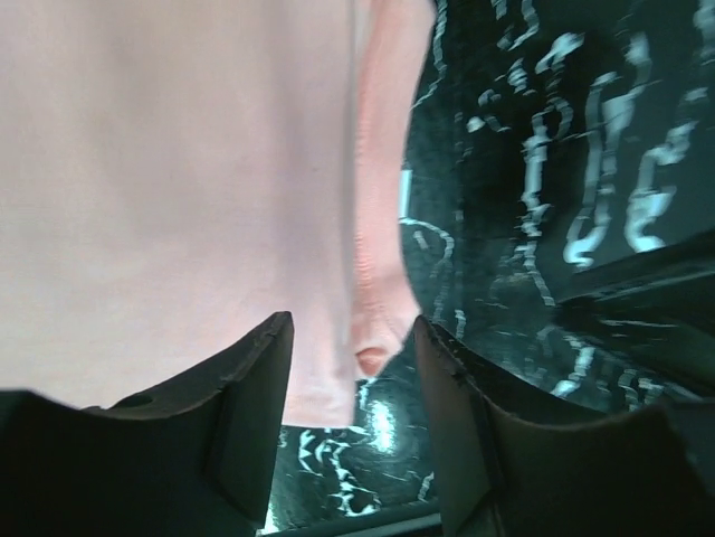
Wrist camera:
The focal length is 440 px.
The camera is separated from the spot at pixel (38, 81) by 170 millimetres.
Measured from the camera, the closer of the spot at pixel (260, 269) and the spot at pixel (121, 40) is the spot at pixel (121, 40).
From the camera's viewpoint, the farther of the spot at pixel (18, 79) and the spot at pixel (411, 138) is the spot at pixel (411, 138).
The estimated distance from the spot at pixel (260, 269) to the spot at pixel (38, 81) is 117 millimetres.
